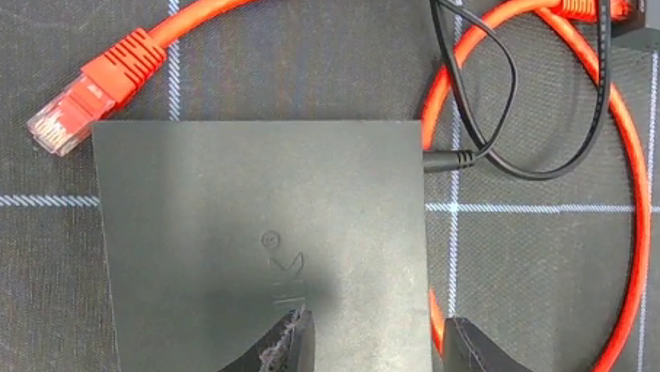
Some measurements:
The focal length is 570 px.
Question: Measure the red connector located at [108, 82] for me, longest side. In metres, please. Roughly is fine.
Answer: Roughly 0.04 m.

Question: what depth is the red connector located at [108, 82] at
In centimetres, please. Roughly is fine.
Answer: Roughly 16 cm.

